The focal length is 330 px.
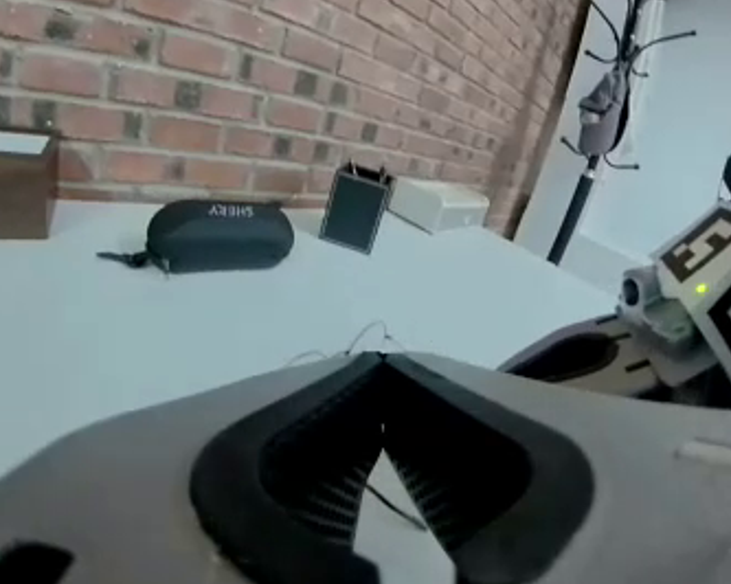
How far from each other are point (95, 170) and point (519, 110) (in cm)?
121.2

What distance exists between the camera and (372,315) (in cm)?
39.4

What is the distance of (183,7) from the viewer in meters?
0.301

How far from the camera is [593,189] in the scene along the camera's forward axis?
112.3 centimetres

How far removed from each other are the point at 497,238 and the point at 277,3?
2.418ft

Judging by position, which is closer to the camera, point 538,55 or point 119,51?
point 119,51

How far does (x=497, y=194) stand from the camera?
3.862 feet

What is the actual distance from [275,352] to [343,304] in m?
0.116

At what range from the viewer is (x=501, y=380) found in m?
0.097

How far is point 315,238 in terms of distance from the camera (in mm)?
524

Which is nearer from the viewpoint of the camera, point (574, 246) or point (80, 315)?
point (80, 315)

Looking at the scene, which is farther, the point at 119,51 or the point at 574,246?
the point at 574,246

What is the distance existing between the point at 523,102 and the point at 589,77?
31.7 centimetres

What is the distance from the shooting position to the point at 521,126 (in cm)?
104.0

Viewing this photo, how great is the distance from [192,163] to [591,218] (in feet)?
5.153

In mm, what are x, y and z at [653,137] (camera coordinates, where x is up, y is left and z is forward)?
(760, -1651, 1362)

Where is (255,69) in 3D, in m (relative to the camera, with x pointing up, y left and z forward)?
(0.332, 0.177, 0.418)

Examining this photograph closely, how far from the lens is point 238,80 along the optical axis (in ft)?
1.359

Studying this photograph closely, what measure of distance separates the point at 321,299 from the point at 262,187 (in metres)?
0.285

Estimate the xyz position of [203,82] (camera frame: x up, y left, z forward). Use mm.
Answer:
(287, 243, 385)

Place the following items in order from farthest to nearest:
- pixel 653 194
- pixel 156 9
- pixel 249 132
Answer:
pixel 653 194, pixel 249 132, pixel 156 9

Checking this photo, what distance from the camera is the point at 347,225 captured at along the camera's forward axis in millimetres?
500

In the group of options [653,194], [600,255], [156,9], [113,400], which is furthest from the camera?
[653,194]
